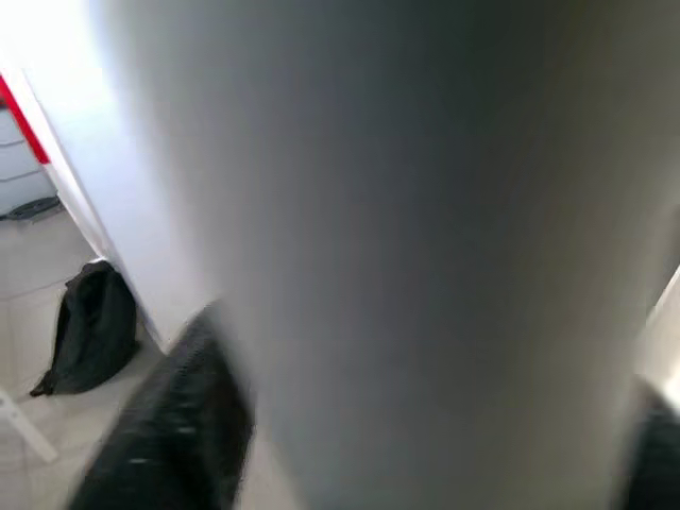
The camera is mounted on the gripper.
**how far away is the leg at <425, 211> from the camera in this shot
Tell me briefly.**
The depth is 8.5 cm.

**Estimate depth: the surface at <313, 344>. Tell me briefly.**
I'd say 7.3 cm.

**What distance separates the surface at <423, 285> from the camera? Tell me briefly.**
I'd say 6.6 cm.

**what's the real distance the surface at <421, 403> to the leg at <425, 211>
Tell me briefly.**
Around 3.6 cm, point to point.

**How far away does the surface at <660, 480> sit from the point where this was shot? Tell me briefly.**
Estimated at 6.5 cm.

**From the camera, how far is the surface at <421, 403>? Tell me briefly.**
Looks like 6.8 cm.

